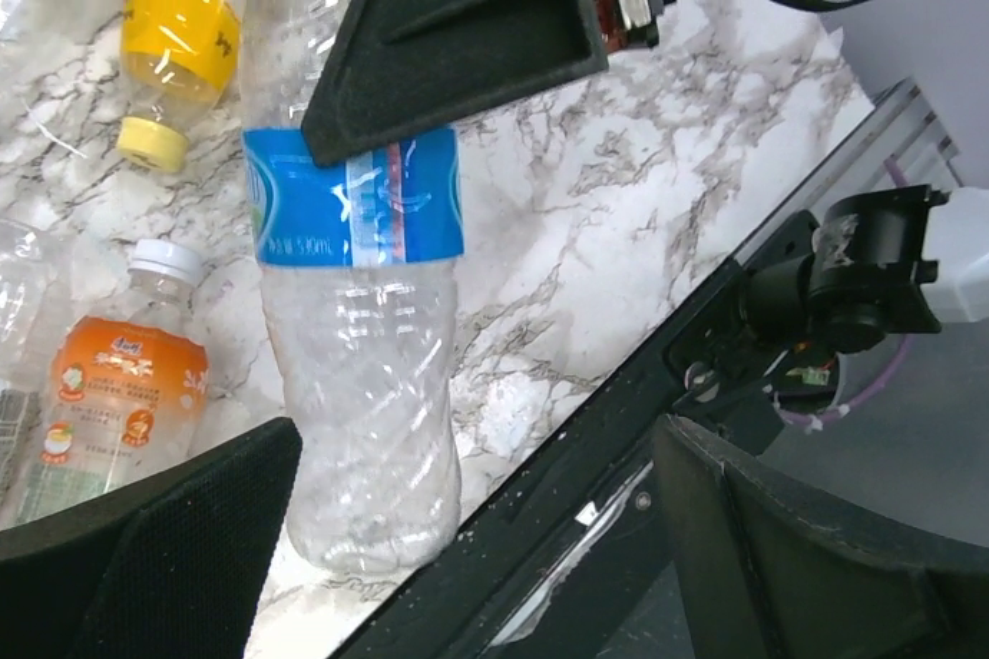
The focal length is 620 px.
1. What forward distance along the approach axis separates the fingertips from the yellow bottle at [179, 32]? No need to be exact.
roughly 0.23 meters
2. What lateral offset do the fingertips have to make up to be aligned with the yellow bottle? No need to be exact.
left 0.15 meters
